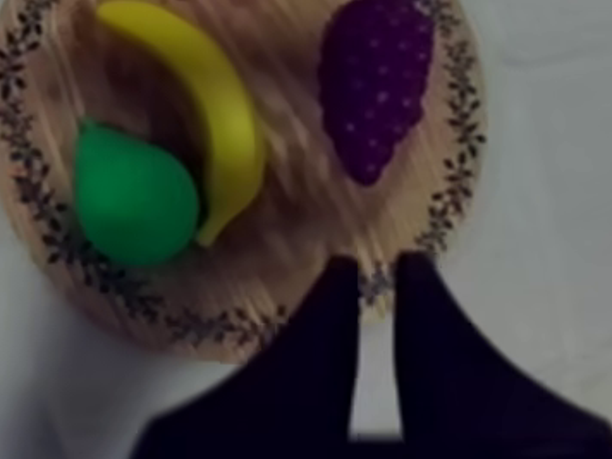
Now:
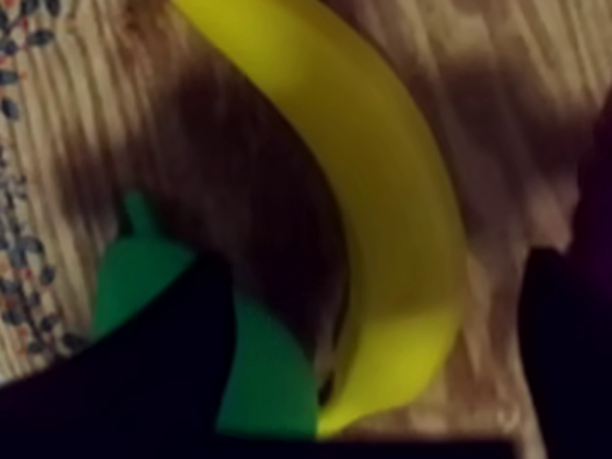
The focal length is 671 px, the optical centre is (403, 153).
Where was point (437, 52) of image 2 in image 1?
[227, 28]
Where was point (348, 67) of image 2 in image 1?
[182, 24]
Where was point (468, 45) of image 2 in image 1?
[242, 22]
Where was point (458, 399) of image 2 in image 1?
[283, 218]
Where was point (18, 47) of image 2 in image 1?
[22, 52]
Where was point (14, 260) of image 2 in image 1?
[27, 164]
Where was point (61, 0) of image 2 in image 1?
[42, 27]
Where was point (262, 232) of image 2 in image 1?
[155, 130]
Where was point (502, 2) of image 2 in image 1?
out of view
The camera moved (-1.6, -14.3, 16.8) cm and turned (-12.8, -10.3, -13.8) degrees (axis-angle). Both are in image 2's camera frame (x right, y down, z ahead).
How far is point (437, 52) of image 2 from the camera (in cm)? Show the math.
Same point in image 1: (227, 28)
Lens distortion: too large to triangulate
Estimated depth: about 19.8 cm
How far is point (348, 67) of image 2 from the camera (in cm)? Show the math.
Same point in image 1: (182, 24)
Lens distortion: too large to triangulate
Estimated depth: about 16.2 cm
